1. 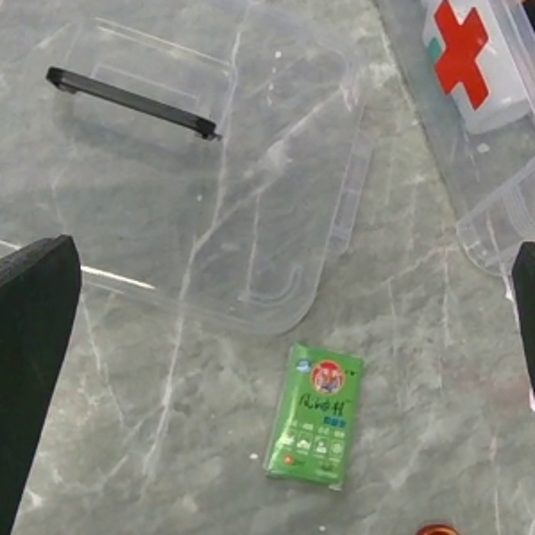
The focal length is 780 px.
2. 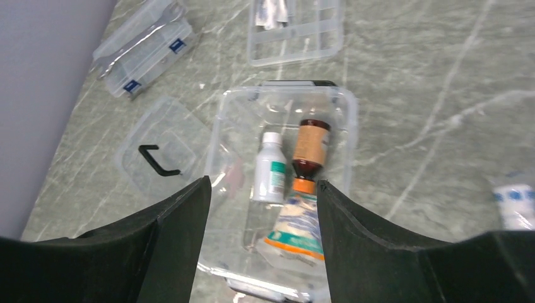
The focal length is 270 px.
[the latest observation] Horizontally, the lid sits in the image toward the left.
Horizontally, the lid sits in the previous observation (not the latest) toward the left.
